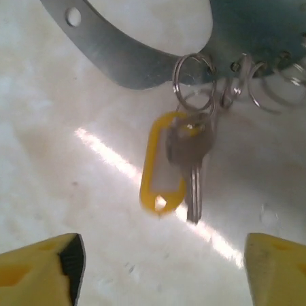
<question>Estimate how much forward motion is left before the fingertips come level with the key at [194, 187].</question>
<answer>roughly 3.4 cm</answer>
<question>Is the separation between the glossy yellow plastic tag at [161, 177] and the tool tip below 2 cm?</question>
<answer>no</answer>
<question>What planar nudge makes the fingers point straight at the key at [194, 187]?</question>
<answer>right by 1.4 cm, up by 0.1 cm</answer>
